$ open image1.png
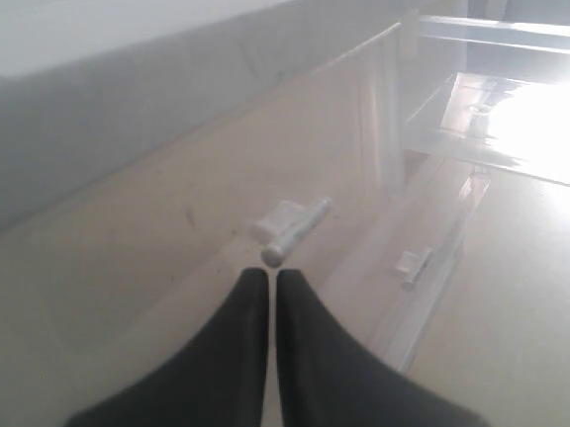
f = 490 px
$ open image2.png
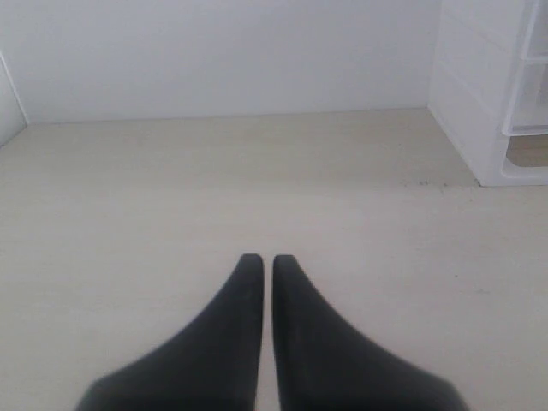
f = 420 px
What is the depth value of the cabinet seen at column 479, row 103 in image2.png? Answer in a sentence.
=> I'd estimate 17.1 inches.
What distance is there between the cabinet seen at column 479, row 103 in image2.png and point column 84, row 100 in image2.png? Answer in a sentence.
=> They're about 20.4 inches apart.
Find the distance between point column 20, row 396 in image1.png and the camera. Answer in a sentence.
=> I'd estimate 3.2 inches.
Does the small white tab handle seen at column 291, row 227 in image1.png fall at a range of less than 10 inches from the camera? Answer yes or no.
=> yes
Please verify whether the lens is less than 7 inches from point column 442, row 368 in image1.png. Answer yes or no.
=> no
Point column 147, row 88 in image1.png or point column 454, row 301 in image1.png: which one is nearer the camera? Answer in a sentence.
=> I'd say point column 147, row 88 in image1.png.
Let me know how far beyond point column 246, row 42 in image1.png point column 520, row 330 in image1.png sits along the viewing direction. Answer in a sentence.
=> It's 10.2 inches farther away.
